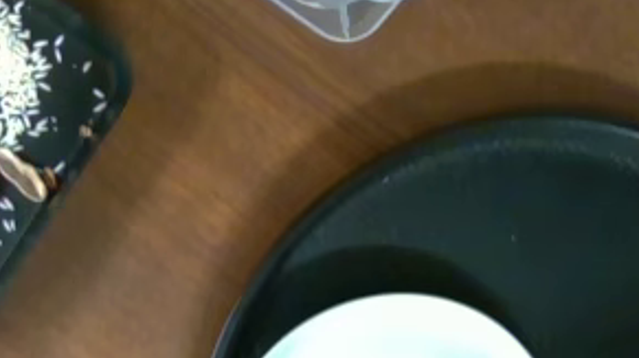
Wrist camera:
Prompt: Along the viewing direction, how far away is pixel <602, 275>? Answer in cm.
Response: About 41.4 centimeters

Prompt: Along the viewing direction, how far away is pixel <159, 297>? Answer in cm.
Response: About 36.4 centimeters

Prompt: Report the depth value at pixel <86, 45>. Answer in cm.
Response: About 34.3 centimeters

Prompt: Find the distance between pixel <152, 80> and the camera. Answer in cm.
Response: About 35.6 centimeters

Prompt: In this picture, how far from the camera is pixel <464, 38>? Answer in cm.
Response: About 39.1 centimeters

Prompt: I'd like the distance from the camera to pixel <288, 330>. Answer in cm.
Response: About 37.8 centimeters

